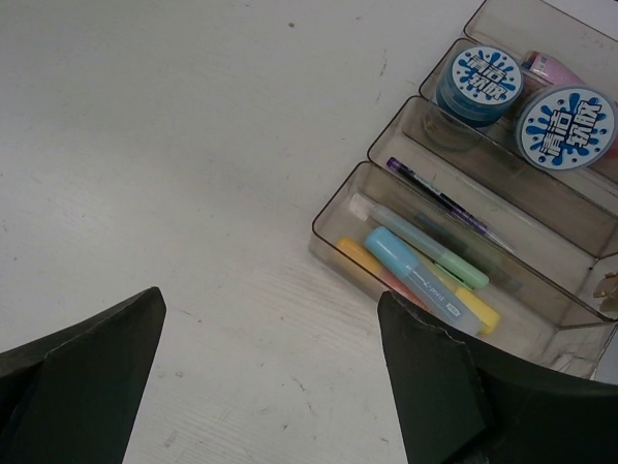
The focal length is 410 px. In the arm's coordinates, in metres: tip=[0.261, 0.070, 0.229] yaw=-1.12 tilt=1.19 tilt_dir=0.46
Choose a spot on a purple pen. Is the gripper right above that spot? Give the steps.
Purple pen: pixel (394, 164)
Going straight down, the gripper lands at: (280, 345)
Error right in the image ≈ 0.106 m
Error up in the image ≈ 0.171 m
Image right, in the arm's axes = (cos(yaw), sin(yaw)) = (cos(-1.12), sin(-1.12)) = (0.436, -0.900)
Image up, in the arm's axes = (-sin(yaw), cos(yaw)) = (0.900, 0.436)
Move = error right × image right + error up × image up = 0.106 × (0.436, -0.900) + 0.171 × (0.900, 0.436) = (0.200, -0.021) m
New position = tip + move = (0.261, 0.070) + (0.200, -0.021) = (0.461, 0.049) m
Distance to move = √(0.200² + (-0.021)²) = 0.201 m
Lined up (within 0.02 m)? 0.201 ≥ 0.02, so no
